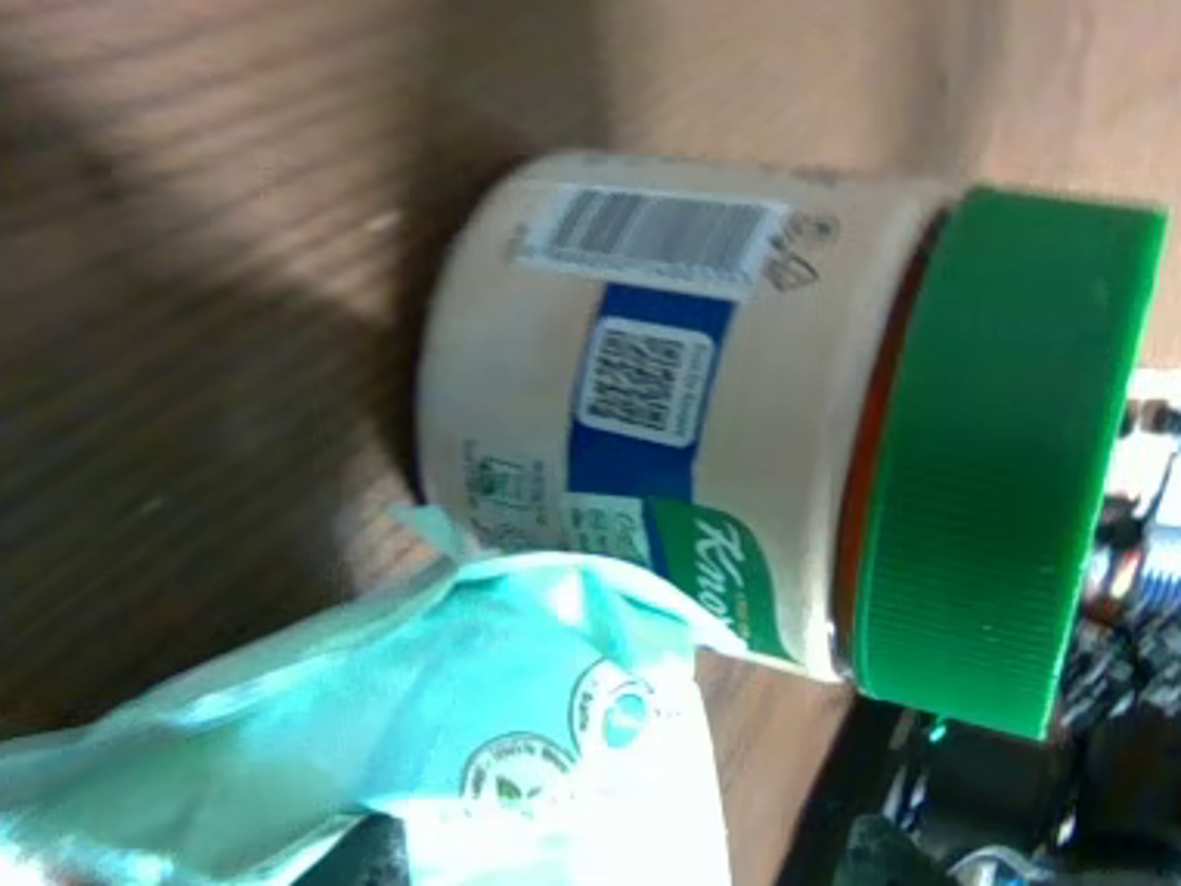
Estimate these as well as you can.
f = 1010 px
Which of these is tinier in real life, the jar or the barcode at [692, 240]? Answer in JSON.
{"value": "barcode"}
What camera-frame translation would place the barcode at [692, 240] exactly where the jar at [776, 370] is (left/right, up/down, forward/back)? Use mm. Positive means right and up and forward. Answer in JSON.
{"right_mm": 8, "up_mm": -16, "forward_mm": -8}
